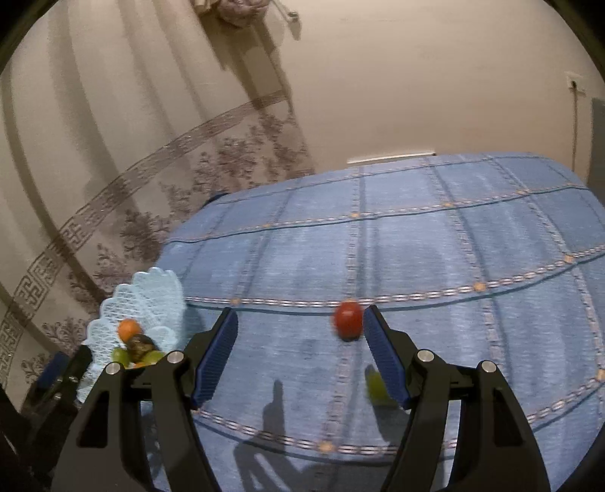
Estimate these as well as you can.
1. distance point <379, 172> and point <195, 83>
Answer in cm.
53.1 cm
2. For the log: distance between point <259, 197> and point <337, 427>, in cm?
39.0 cm
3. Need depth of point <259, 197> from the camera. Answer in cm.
43.1 cm
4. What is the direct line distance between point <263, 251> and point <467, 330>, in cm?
24.2 cm
